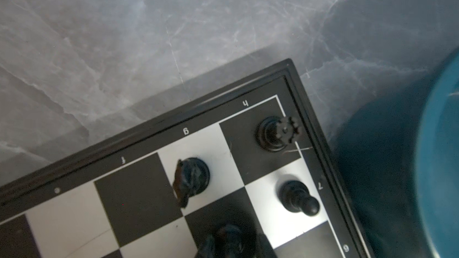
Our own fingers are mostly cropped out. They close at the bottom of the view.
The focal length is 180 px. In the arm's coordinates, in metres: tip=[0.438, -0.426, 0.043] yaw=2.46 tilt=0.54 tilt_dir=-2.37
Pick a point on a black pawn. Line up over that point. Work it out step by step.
Black pawn: pixel (231, 246)
Where the gripper would land: (235, 246)
Gap right in the image ≈ -0.002 m
Gap up in the image ≈ 0.005 m
Image right, in the arm's axes = (cos(yaw), sin(yaw)) = (cos(2.46), sin(2.46)) = (-0.777, 0.630)
Image up, in the arm's axes = (-sin(yaw), cos(yaw)) = (-0.630, -0.777)
Move = gap right × image right + gap up × image up = -0.002 × (-0.777, 0.630) + 0.005 × (-0.630, -0.777) = (-0.002, -0.005) m
Target = tip + move = (0.438, -0.426) + (-0.002, -0.005) = (0.436, -0.431) m
Length of the move = √((-0.002)² + (-0.005)²) = 0.005 m
Already lined up (within 0.02 m)? 0.005 < 0.02, so yes
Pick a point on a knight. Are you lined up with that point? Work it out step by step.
Knight: pixel (191, 178)
Where the gripper would land: (235, 246)
Gap right in the image ≈ -0.019 m
Gap up in the image ≈ 0.035 m
Image right, in the arm's axes = (cos(yaw), sin(yaw)) = (cos(2.46), sin(2.46)) = (-0.777, 0.630)
Image up, in the arm's axes = (-sin(yaw), cos(yaw)) = (-0.630, -0.777)
Move = gap right × image right + gap up × image up = -0.019 × (-0.777, 0.630) + 0.035 × (-0.630, -0.777) = (-0.007, -0.039) m
Target = tip + move = (0.438, -0.426) + (-0.007, -0.039) = (0.431, -0.465) m
Length of the move = √((-0.007)² + (-0.039)²) = 0.040 m
Lined up (within 0.02 m)? 0.040 ≥ 0.02, so no
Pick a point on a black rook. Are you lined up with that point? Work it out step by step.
Black rook: pixel (277, 133)
Where the gripper would land: (235, 246)
Gap right in the image ≈ 0.015 m
Gap up in the image ≈ 0.051 m
Image right, in the arm's axes = (cos(yaw), sin(yaw)) = (cos(2.46), sin(2.46)) = (-0.777, 0.630)
Image up, in the arm's axes = (-sin(yaw), cos(yaw)) = (-0.630, -0.777)
Move = gap right × image right + gap up × image up = 0.015 × (-0.777, 0.630) + 0.051 × (-0.630, -0.777) = (-0.044, -0.030) m
Target = tip + move = (0.438, -0.426) + (-0.044, -0.030) = (0.394, -0.456) m
Length of the move = √((-0.044)² + (-0.030)²) = 0.053 m
Lined up (within 0.02 m)? 0.053 ≥ 0.02, so no
